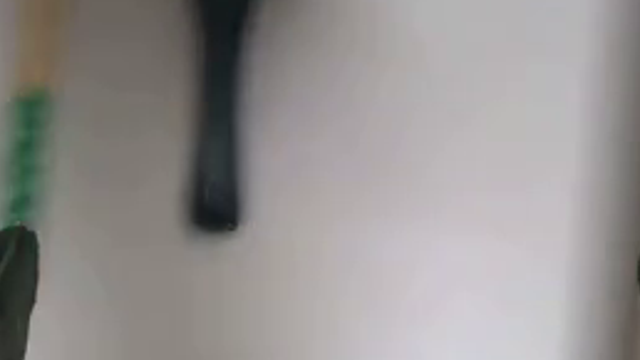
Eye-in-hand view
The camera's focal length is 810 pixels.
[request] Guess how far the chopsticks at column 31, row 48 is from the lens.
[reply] approx. 309 millimeters
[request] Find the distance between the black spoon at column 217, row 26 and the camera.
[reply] approx. 311 millimeters
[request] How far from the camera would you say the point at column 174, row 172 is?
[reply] approx. 320 millimeters
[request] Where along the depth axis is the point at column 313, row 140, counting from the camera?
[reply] approx. 331 millimeters
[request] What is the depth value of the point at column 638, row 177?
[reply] approx. 348 millimeters
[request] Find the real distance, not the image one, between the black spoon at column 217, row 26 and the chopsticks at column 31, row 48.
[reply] approx. 71 millimeters
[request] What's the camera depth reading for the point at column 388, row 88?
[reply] approx. 337 millimeters
